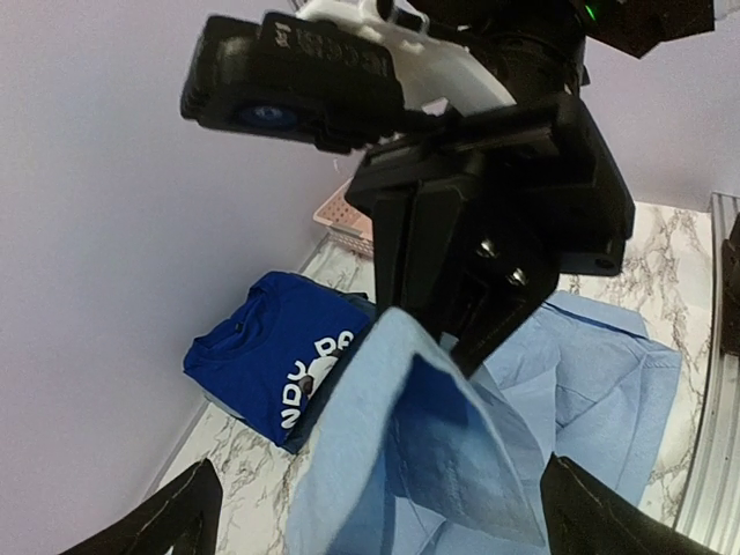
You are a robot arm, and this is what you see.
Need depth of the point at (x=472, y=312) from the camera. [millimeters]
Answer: It's roughly 142 millimeters from the lens.
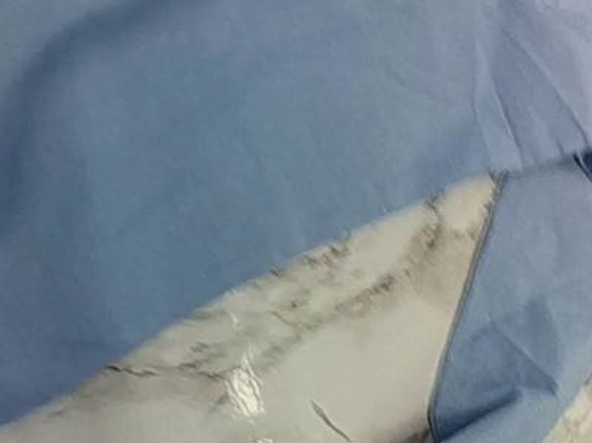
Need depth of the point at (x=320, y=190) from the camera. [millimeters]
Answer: It's roughly 211 millimeters from the lens.
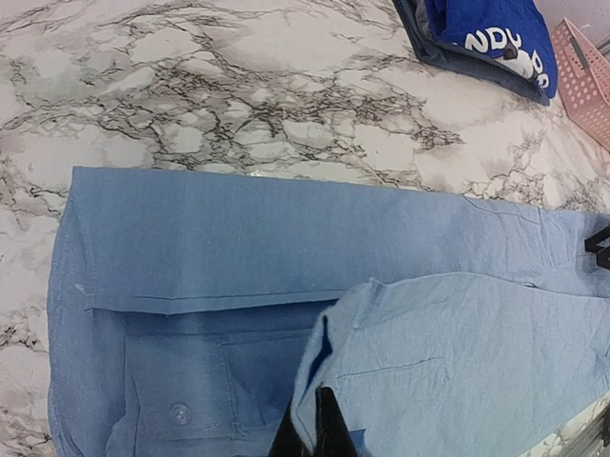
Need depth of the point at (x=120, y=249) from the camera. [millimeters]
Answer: It's roughly 167 millimeters from the lens.
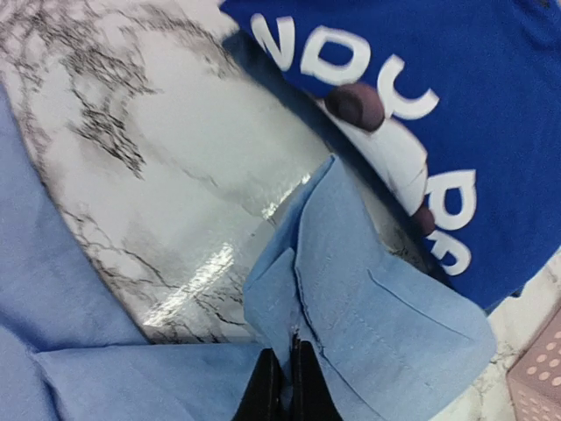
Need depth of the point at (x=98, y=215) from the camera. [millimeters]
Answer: It's roughly 171 millimeters from the lens.
